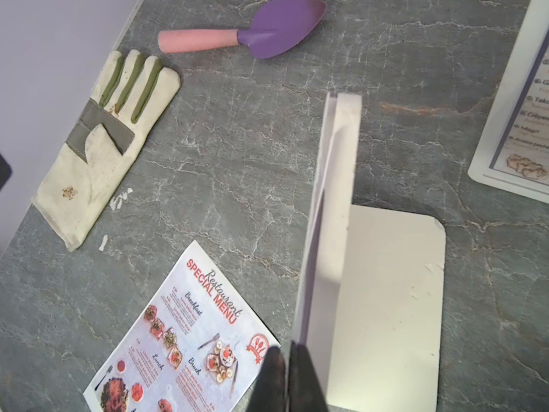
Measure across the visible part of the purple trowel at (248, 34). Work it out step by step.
Physical size ≈ 16.7 cm
Endpoints: (190, 51), (323, 13)
Apparent size = √((323 - 190)² + (51 - 13)²) = 138 px
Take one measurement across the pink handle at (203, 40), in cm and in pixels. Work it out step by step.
Physical size ≈ 9.9 cm
Endpoints: (157, 42), (237, 39)
Apparent size = √((237 - 157)² + (42 - 39)²) = 80 px
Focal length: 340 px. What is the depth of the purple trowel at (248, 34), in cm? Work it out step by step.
Distance from the camera = focal length × physical size / apparent size = 340 × 16.7 / 138 = 41.1 cm
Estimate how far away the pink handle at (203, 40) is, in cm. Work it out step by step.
Distance from the camera = focal length × physical size / apparent size = 340 × 9.9 / 80 = 42.1 cm
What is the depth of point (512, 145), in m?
0.23
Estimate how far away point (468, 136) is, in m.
0.29
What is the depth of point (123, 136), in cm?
44.5
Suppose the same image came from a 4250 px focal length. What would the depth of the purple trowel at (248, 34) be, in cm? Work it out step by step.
Distance from the camera = focal length × physical size / apparent size = 4250 × 16.7 / 138 = 514.3 cm
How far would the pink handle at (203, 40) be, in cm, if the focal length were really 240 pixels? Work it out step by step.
Distance from the camera = focal length × physical size / apparent size = 240 × 9.9 / 80 = 29.7 cm
